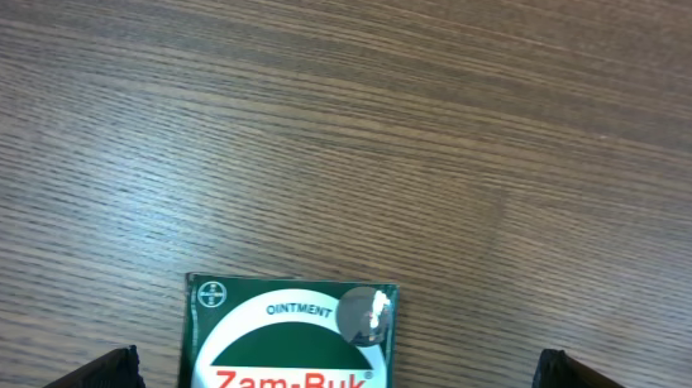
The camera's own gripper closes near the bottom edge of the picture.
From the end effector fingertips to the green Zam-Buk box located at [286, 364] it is 0.028 meters.
